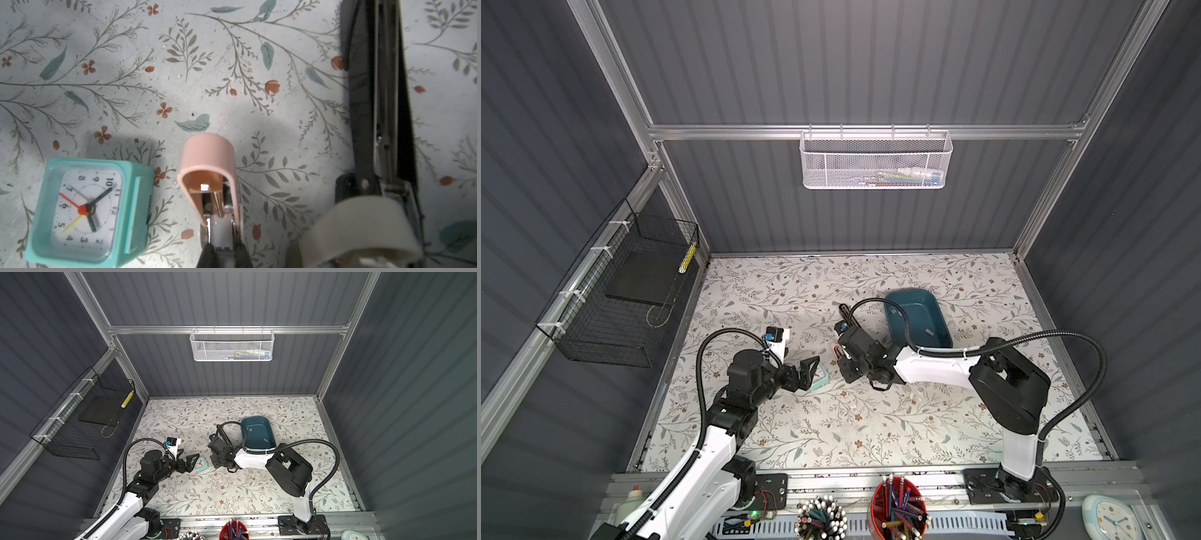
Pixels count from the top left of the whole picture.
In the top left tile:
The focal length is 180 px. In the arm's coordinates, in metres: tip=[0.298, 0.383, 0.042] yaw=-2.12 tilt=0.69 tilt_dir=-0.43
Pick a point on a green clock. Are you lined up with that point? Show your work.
Green clock: pixel (87, 207)
Going straight down, the gripper lands at: (228, 239)
Error right in the picture ~ -0.084 m
Error up in the picture ~ 0.022 m
Picture right, in the arm's axes = (cos(yaw), sin(yaw)) = (cos(-2.12), sin(-2.12)) = (-0.522, -0.853)
Picture up, in the arm's axes = (-sin(yaw), cos(yaw)) = (0.853, -0.522)
Move = error right * picture right + error up * picture up = -0.084 * (-0.522, -0.853) + 0.022 * (0.853, -0.522) = (0.063, 0.060) m
Goal = tip + move = (0.298, 0.383) + (0.063, 0.060) = (0.361, 0.443) m
Length of the move = sqrt(0.063**2 + 0.060**2) = 0.087 m
Lined up (within 0.02 m)? 0.087 >= 0.02, so no
